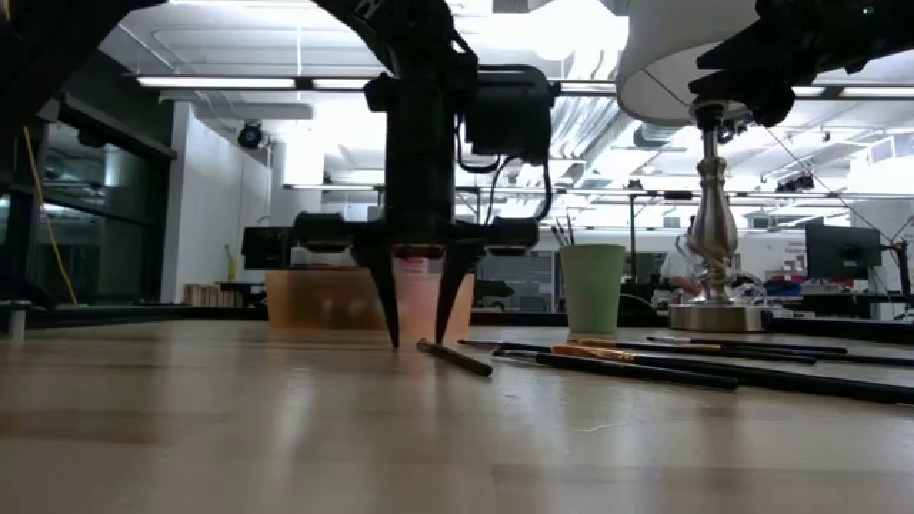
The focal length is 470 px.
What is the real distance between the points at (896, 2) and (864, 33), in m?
0.033
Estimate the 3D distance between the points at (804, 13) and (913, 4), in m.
0.095
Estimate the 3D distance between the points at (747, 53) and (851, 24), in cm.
8.6
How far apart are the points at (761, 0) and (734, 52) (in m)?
0.105
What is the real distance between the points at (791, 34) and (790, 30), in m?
0.004
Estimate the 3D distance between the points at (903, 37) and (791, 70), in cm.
8.1
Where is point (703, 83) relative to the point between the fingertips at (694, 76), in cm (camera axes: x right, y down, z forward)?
1.6, 0.2, 1.3
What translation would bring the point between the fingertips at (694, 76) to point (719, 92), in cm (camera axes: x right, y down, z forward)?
2.8, 1.3, 0.7
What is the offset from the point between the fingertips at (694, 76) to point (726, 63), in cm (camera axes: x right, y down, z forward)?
1.3, 0.0, -3.1
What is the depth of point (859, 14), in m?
0.408
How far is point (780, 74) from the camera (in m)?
0.473
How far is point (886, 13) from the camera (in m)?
0.403
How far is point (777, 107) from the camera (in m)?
0.487
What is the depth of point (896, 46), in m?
0.417
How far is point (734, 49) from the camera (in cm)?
43.1
